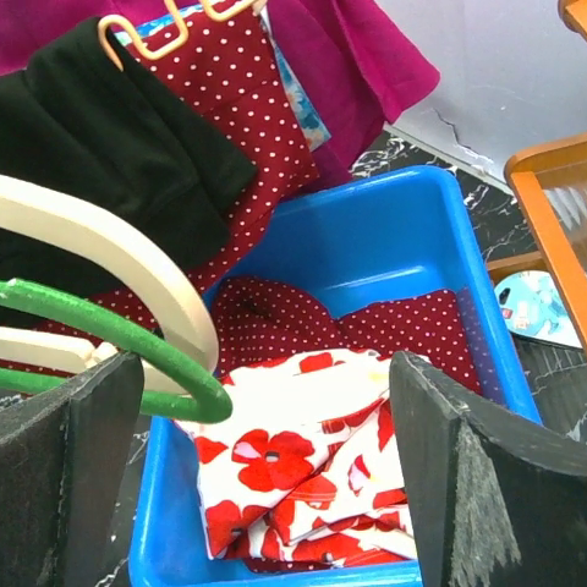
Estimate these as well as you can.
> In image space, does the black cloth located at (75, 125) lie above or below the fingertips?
In the image, the black cloth located at (75, 125) is above the fingertips.
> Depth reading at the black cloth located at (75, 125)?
Looks like 33.8 cm.
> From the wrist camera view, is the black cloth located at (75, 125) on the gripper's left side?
yes
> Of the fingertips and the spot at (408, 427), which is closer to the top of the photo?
The fingertips are nearer the top of the photo than the spot at (408, 427).
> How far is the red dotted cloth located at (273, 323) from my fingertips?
The red dotted cloth located at (273, 323) is 43.3 cm away.
